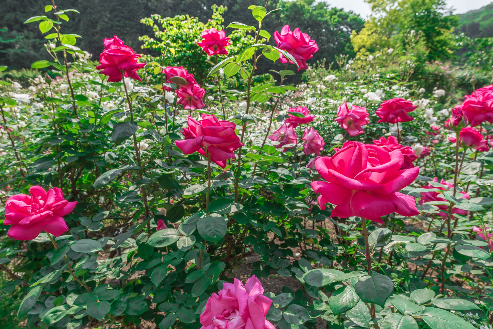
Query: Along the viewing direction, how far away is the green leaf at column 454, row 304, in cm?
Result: 34.9 cm
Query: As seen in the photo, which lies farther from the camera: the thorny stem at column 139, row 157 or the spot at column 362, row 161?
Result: the thorny stem at column 139, row 157
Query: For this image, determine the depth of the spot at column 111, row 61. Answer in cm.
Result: 52.6 cm
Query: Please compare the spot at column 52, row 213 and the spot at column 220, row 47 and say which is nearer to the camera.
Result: the spot at column 52, row 213
